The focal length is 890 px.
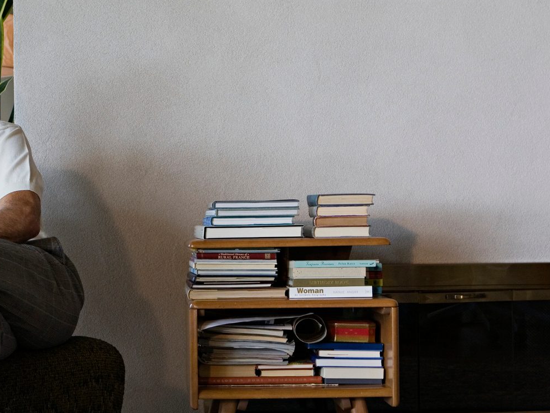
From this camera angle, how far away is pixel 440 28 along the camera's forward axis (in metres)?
2.75

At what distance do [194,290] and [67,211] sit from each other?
1.91 feet

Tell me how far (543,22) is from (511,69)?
0.17 meters

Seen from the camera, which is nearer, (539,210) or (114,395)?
(114,395)

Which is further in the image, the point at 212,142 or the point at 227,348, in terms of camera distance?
the point at 212,142

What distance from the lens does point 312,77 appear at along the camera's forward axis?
106 inches

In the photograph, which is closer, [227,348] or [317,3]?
[227,348]

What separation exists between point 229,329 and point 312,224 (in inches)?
15.8

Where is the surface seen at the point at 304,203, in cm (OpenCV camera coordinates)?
(8, -1, 269)

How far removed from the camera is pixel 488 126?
9.08 ft

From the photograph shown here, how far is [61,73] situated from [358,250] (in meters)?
1.03

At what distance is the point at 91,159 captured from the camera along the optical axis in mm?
2573

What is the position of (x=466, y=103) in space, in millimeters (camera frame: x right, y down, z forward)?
(569, -308, 2757)

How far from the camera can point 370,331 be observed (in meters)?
2.26

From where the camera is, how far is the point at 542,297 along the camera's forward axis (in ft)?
9.09

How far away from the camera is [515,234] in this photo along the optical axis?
9.10ft

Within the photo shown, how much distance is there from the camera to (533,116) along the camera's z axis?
2.79 m

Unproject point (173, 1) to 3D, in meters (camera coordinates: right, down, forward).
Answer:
(-0.30, -0.60, 2.61)

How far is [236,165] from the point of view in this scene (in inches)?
104

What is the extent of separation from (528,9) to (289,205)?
3.49 feet

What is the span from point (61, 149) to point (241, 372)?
88 cm
